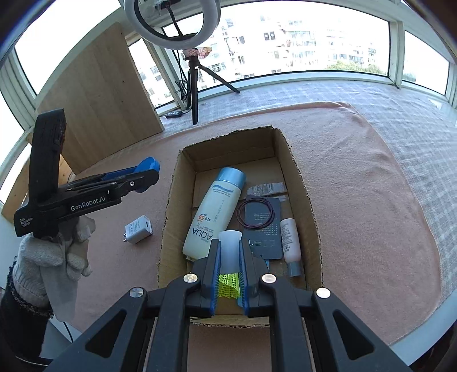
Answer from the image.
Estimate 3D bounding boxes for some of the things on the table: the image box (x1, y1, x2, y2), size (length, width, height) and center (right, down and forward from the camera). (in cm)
1. white power adapter: [123, 215, 153, 244], [5.6, 3.3, 2.3], [-16.3, 8.0, 28.3] cm

